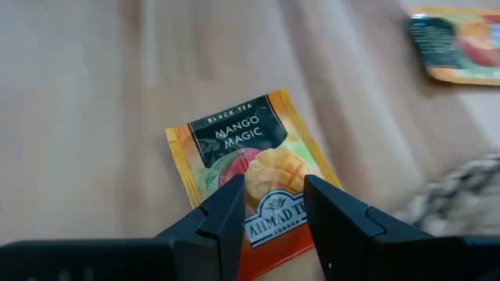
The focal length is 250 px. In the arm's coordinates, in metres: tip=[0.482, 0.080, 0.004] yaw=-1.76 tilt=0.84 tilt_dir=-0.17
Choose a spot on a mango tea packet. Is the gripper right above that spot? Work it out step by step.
Mango tea packet: at (250, 168)
Where the gripper would land: (278, 188)
Gap right in the picture ≈ -0.013 m
Gap up in the picture ≈ 0.010 m
Picture right, in the arm's axes = (cos(yaw), sin(yaw)) = (cos(-1.76), sin(-1.76)) = (-0.188, -0.982)
Picture up, in the arm's axes = (-sin(yaw), cos(yaw)) = (0.982, -0.188)
Move = gap right × picture right + gap up × picture up = -0.013 × (-0.188, -0.982) + 0.010 × (0.982, -0.188) = (0.012, 0.011) m
Goal = tip + move = (0.482, 0.080) + (0.012, 0.011) = (0.494, 0.091) m
Distance to move = √(0.012² + 0.011²) = 0.016 m
Lined up (within 0.02 m)? 0.016 < 0.02, so yes
